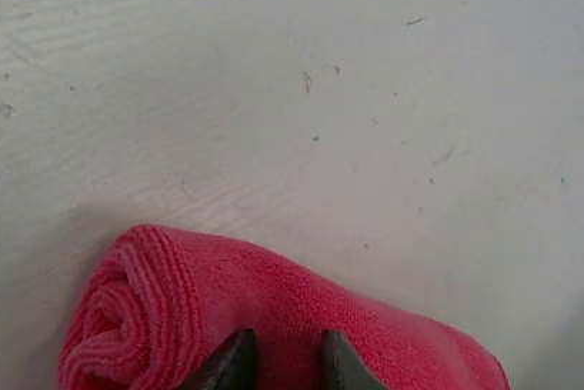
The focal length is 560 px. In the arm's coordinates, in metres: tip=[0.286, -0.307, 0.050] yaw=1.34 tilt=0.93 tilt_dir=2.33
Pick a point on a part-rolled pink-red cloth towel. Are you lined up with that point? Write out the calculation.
Part-rolled pink-red cloth towel: at (169, 292)
Going straight down, the gripper lands at: (285, 336)
Offset right in the picture ≈ -0.030 m
Offset up in the picture ≈ 0.014 m
Picture right, in the arm's axes = (cos(yaw), sin(yaw)) = (cos(1.34), sin(1.34)) = (0.229, 0.973)
Picture up, in the arm's axes = (-sin(yaw), cos(yaw)) = (-0.973, 0.229)
Move = offset right * picture right + offset up * picture up = -0.030 * (0.229, 0.973) + 0.014 * (-0.973, 0.229) = (-0.020, -0.026) m
Target = tip + move = (0.286, -0.307) + (-0.020, -0.026) = (0.266, -0.333) m
Distance to move = sqrt((-0.020)^2 + (-0.026)^2) = 0.033 m
Lined up (within 0.02 m)? 0.033 >= 0.02, so no
